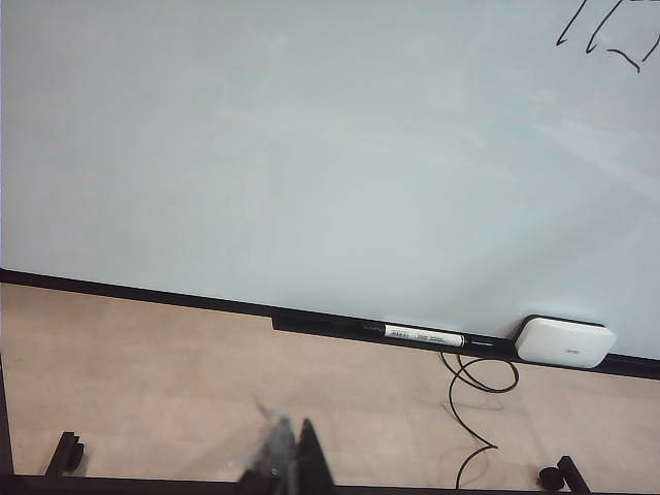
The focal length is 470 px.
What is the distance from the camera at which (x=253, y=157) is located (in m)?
0.456

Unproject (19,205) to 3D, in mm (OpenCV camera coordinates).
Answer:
(-308, -41, 453)

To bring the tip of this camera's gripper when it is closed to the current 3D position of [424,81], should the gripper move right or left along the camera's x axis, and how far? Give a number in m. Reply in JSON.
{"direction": "right", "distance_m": 0.089}

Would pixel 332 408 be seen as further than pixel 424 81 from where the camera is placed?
Yes

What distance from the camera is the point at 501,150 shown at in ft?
1.580

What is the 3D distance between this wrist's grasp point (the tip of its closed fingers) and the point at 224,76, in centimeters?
38.2

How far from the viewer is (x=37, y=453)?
101.9 cm

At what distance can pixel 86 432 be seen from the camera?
109.1 centimetres

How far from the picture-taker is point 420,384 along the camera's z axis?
150.9 cm

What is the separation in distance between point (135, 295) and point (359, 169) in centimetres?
28.2

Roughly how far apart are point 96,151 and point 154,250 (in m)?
0.114

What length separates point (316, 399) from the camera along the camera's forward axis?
134.7cm

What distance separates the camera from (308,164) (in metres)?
0.466

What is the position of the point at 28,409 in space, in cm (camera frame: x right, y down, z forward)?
(-72.9, 37.9, 110.2)

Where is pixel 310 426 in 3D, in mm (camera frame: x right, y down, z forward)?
(-75, 478, 1262)

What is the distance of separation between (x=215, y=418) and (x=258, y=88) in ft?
3.319

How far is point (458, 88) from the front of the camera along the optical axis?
1.454ft

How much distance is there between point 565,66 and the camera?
1.455ft

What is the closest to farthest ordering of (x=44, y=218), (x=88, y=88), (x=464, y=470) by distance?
(x=88, y=88)
(x=44, y=218)
(x=464, y=470)

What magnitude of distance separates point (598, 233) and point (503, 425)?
107.4 centimetres

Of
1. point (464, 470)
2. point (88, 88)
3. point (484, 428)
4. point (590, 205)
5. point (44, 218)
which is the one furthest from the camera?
point (484, 428)

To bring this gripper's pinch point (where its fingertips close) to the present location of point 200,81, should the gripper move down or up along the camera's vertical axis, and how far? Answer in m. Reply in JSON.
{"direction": "up", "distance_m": 0.185}

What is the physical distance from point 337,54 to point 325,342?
1248 mm

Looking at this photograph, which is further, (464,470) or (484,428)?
(484,428)

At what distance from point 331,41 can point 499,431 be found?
134.2cm

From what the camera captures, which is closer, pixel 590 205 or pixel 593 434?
pixel 590 205

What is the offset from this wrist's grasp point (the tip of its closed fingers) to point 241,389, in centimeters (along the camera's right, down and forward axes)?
(-26.2, 35.6, 121.8)
